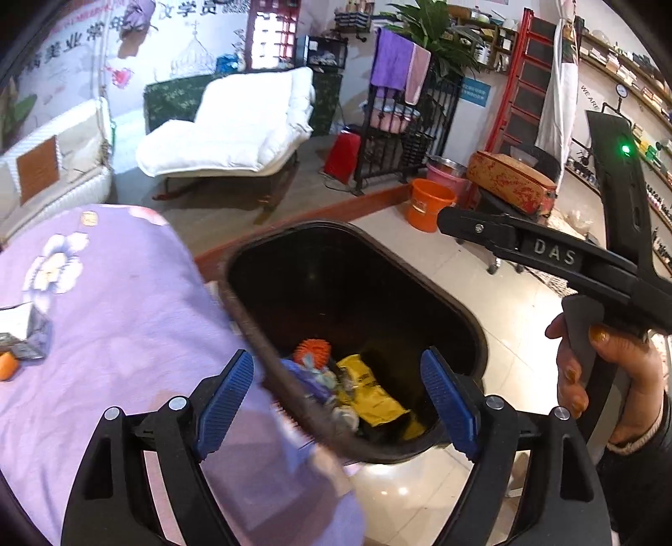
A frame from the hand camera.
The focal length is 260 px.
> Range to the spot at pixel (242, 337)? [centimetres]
approx. 21.2 centimetres
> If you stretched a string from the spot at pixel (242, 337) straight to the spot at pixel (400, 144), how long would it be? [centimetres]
approx. 173.2 centimetres
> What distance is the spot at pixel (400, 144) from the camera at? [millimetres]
approx. 1542 millimetres
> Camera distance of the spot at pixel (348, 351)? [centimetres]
approx. 48.3 centimetres
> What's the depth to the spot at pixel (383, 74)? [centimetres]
approx. 94.6 centimetres
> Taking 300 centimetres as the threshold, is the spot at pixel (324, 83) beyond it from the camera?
no
